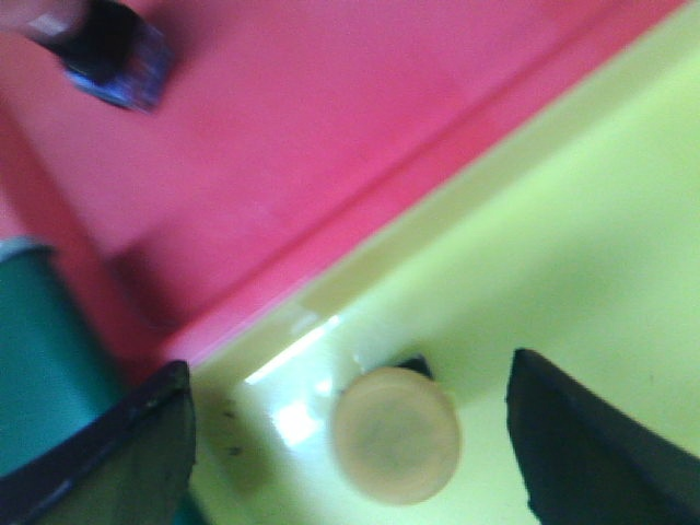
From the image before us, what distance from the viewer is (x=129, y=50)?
227 mm

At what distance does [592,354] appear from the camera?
0.705ft

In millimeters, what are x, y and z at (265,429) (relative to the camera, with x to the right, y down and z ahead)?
(-37, 75, 225)

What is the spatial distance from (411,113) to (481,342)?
10.6 cm

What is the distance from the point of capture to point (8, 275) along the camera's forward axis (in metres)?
0.18

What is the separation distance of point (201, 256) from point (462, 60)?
0.15m

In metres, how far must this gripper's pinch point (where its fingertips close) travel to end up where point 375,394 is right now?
0.04

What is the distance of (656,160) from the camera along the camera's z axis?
223mm

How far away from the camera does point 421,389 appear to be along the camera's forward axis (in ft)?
0.52

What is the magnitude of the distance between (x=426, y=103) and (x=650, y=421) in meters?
0.16

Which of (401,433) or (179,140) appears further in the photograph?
(179,140)

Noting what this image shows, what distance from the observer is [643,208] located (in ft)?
0.72

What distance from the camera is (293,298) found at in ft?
0.68

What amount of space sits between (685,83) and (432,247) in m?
0.12

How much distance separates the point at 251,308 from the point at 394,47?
0.14m

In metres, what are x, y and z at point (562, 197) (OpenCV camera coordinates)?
(0.087, -0.022, 0.225)

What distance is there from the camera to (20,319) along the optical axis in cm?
17.9

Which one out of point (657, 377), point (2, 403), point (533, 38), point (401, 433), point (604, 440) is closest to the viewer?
point (604, 440)

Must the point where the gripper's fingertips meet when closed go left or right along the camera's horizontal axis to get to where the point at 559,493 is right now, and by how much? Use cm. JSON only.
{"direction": "right", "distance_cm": 3.5}

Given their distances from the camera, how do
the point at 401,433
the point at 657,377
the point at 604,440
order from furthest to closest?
the point at 657,377 > the point at 401,433 > the point at 604,440

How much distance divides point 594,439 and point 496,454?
0.15 meters

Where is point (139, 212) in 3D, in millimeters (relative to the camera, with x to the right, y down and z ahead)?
(-100, -18, 250)

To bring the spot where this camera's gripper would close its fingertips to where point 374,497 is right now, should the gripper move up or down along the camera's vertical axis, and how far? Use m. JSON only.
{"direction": "down", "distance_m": 0.039}

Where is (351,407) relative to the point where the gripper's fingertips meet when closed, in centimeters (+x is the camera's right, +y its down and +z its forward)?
(-0.1, 1.5, 4.3)

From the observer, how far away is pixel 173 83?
0.844ft

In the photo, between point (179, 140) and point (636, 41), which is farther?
point (179, 140)

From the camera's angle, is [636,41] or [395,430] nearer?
[395,430]
